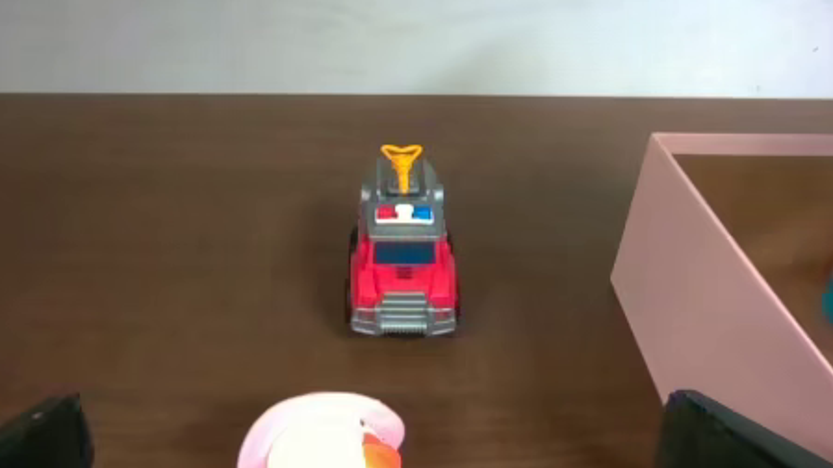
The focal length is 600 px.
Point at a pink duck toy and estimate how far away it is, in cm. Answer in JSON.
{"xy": [321, 459], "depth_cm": 22.9}
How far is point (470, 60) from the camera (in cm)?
60.9
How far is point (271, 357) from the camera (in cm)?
33.1
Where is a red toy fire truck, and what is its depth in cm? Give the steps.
Position in the image: (403, 283)
Edge pixels: (402, 147), (402, 333)
Size in the image = 333 - 147 = 186 px
True size ≈ 10.7 cm
Depth = focal length · true size / size in the image = 600 · 10.7 / 186 = 34.5 cm
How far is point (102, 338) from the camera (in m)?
0.344
